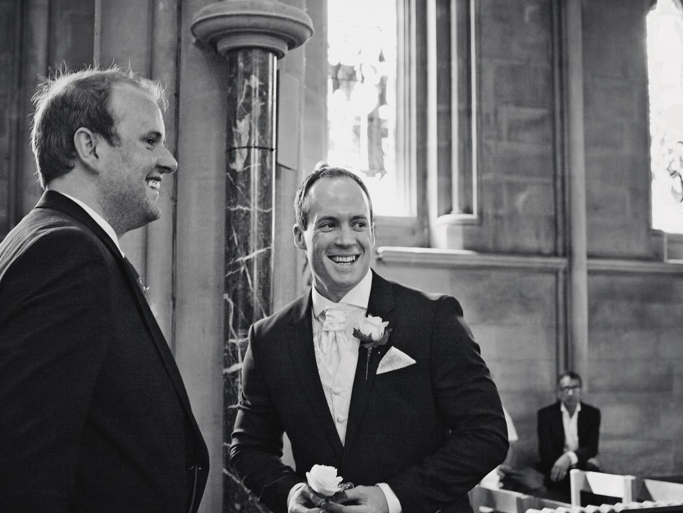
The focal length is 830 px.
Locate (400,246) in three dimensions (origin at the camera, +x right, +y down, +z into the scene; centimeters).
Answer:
(57, -10, 818)

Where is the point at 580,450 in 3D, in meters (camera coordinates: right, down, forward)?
(2.00, 1.62, 6.98)

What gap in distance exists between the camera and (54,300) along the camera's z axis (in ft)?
4.58

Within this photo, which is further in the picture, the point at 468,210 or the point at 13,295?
the point at 468,210

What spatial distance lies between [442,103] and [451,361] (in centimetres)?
641

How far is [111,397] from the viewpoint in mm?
1549

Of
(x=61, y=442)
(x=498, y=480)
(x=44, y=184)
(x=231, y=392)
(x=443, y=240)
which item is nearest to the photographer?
(x=61, y=442)

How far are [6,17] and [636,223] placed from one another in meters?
6.26

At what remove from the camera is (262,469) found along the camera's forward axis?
2.18 metres

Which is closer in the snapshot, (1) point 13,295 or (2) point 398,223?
(1) point 13,295

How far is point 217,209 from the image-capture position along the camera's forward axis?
207 inches

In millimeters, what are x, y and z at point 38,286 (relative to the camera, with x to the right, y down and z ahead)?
(-508, 50, 1393)

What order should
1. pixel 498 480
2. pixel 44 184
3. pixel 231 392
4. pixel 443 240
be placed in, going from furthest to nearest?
pixel 443 240 → pixel 498 480 → pixel 231 392 → pixel 44 184

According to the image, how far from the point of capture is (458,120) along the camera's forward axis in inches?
319

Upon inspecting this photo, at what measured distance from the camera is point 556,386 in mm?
7912

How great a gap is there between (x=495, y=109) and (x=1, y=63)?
4.48 meters

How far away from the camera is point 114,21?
5370mm

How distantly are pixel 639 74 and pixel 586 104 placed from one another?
759 mm

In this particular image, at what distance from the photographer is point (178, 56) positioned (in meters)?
5.39

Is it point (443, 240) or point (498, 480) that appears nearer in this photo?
point (498, 480)

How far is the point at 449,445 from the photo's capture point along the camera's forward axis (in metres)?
2.02

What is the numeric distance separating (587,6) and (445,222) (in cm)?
276

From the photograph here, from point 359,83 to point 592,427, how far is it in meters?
4.02
